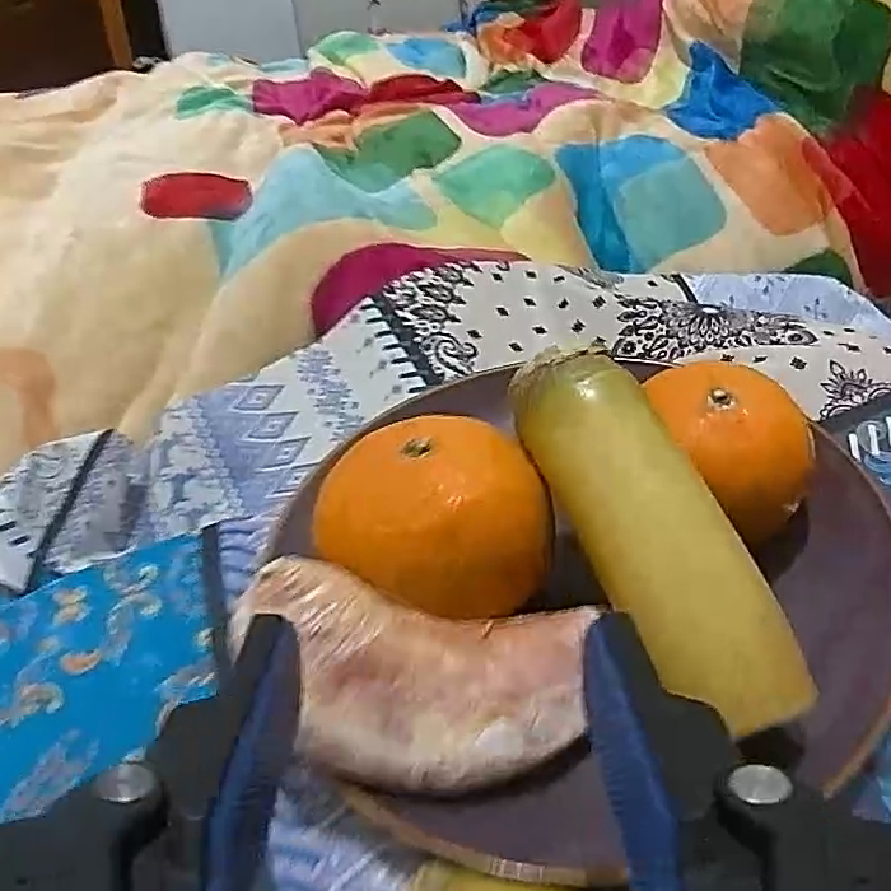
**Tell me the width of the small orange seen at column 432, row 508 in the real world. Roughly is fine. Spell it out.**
Six centimetres.

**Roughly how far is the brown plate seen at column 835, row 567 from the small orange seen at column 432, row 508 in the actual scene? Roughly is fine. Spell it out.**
Thirteen centimetres.

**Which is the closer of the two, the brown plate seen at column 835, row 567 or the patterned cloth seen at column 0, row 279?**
The brown plate.

